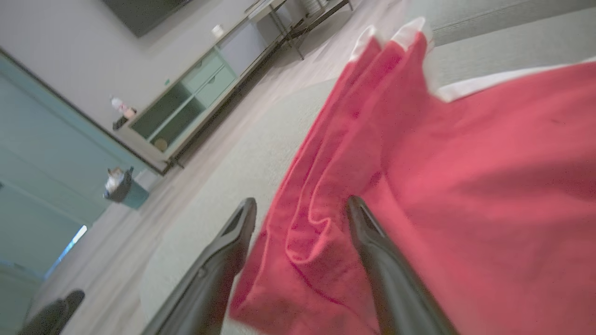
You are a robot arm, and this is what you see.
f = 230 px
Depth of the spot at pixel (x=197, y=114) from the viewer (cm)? About 203.7 centimetres.
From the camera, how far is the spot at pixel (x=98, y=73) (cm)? Depth: 167.6 centimetres.
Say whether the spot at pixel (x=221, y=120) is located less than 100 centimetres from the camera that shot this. No
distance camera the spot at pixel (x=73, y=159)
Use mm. 2017 millimetres or so.
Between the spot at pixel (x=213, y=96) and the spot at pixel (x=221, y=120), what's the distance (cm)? Approximately 23.5 centimetres.
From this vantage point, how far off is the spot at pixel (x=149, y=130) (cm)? It's 179.8 centimetres away.
